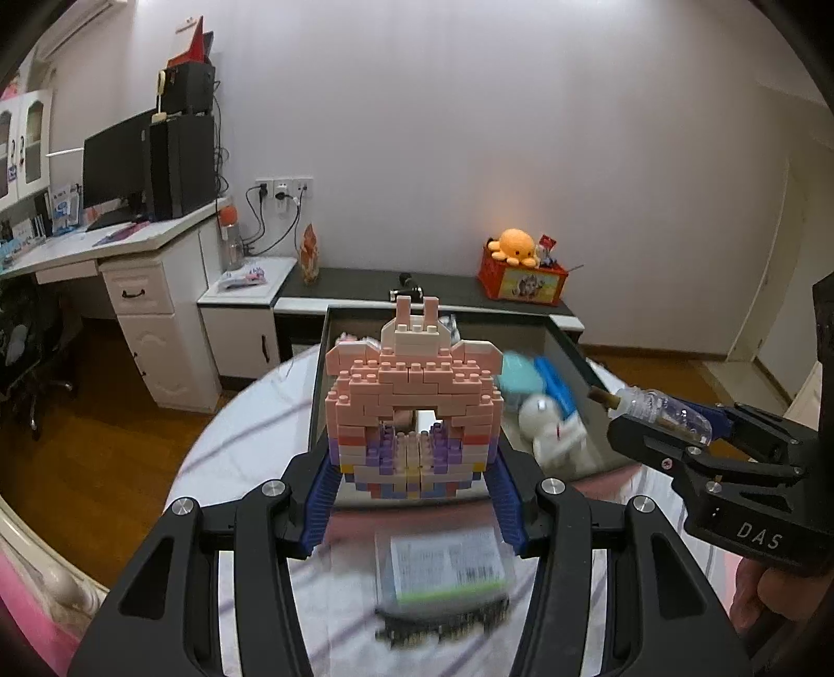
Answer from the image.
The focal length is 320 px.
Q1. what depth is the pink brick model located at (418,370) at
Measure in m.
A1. Roughly 0.085 metres from the viewpoint.

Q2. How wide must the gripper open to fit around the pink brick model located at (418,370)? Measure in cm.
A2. 4.9 centimetres, roughly.

